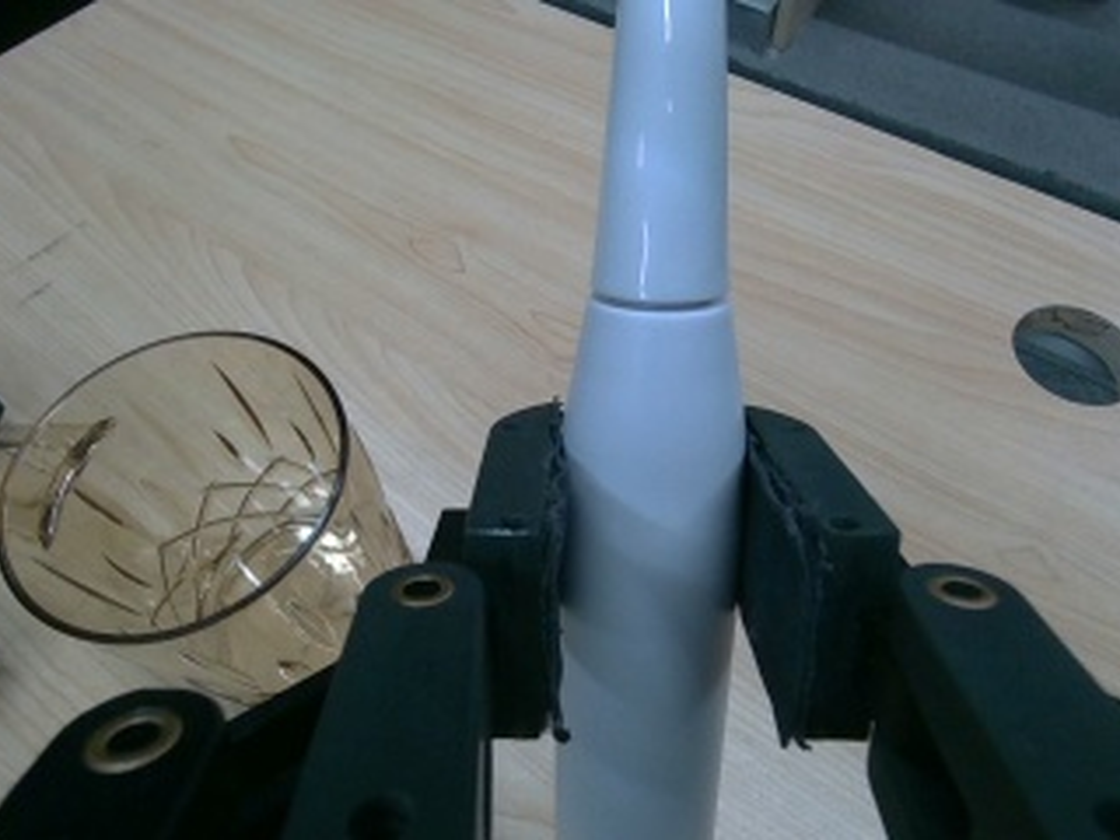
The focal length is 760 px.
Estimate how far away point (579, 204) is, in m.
0.352
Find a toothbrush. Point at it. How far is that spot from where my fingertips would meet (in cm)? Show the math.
Where the fingertips would meet: at (639, 463), depth ≈ 11.2 cm
Toothbrush: at (652, 435), depth ≈ 8.5 cm
Forward = object depth - fingertip depth = 8.5 - 11.2 = -2.7 cm
Right of the fingertips ≈ -0.1 cm
Down from the fingertips ≈ -0.5 cm
Total distance = sqrt(forward^2 + right^2 + down^2) = sqrt((-2.7)^2 + (-0.1)^2 + (-0.5)^2) = 2.7 cm
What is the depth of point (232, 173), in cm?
36.5
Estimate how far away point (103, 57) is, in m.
0.417
